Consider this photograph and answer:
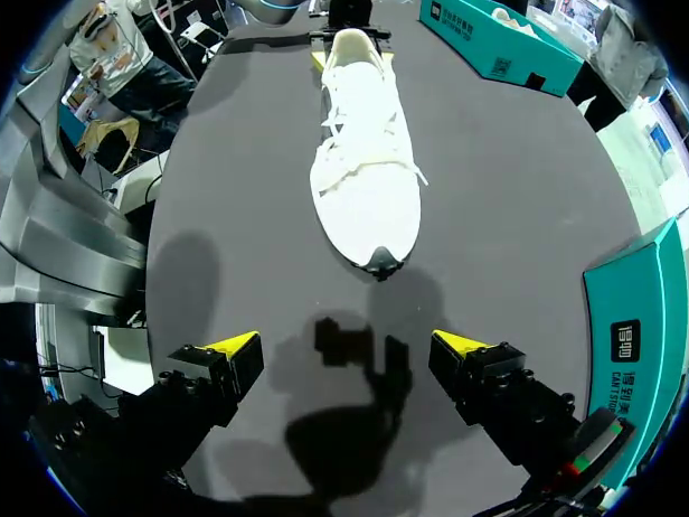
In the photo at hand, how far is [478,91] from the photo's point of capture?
297mm

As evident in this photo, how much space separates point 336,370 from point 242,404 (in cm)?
11.6

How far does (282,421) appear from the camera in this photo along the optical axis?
0.20m

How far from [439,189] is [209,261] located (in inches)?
11.17

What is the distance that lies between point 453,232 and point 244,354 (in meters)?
0.23

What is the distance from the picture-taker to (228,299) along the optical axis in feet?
0.78

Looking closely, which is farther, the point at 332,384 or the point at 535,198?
the point at 535,198

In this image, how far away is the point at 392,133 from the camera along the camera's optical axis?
207 mm

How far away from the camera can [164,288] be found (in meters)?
0.25

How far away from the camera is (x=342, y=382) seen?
208 mm

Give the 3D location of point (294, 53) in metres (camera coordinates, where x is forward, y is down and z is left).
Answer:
(0.367, -0.450, 0.111)

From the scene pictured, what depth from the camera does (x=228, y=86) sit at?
0.35 m

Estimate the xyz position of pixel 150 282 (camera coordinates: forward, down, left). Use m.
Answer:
(0.253, 0.037, 0.276)

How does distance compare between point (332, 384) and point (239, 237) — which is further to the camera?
point (239, 237)

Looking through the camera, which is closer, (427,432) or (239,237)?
(427,432)

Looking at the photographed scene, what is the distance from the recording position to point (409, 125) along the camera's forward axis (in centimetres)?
28.0

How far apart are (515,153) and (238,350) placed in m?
0.39

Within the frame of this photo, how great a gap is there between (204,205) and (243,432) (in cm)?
28.9

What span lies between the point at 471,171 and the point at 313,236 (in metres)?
0.21

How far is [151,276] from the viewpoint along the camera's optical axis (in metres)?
0.26

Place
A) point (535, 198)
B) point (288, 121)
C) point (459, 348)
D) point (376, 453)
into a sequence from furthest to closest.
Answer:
point (288, 121), point (535, 198), point (376, 453), point (459, 348)

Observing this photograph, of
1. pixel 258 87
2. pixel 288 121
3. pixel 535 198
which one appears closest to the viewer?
pixel 535 198

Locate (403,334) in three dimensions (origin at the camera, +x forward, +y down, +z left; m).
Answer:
(0.216, 0.073, -0.056)
